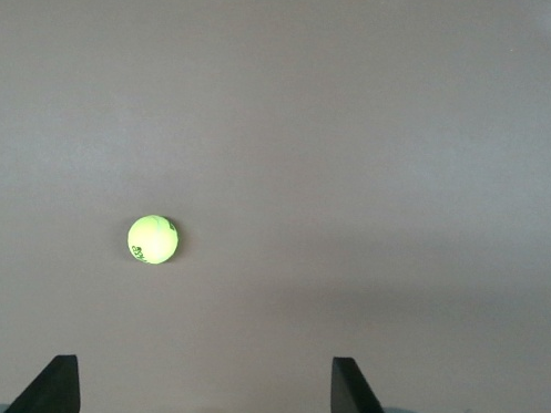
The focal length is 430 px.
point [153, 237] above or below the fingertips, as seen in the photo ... Above
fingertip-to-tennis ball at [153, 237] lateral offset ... Left: 3.8 inches
